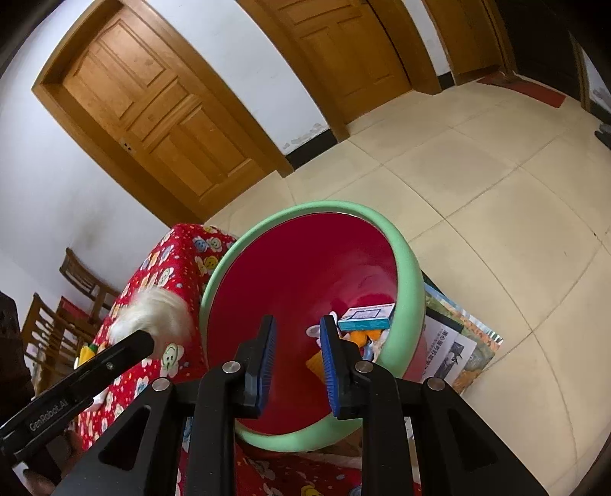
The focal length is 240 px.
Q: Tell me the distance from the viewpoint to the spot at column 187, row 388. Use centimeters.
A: approximately 6.8 cm
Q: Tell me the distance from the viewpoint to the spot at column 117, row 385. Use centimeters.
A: approximately 22.4 cm
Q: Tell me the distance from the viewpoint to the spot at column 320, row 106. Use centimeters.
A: approximately 123.7 cm
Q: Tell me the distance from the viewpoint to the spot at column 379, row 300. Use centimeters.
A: approximately 36.8 cm
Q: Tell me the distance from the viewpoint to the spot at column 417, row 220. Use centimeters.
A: approximately 79.4 cm
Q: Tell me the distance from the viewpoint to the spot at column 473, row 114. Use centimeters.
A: approximately 91.0 cm
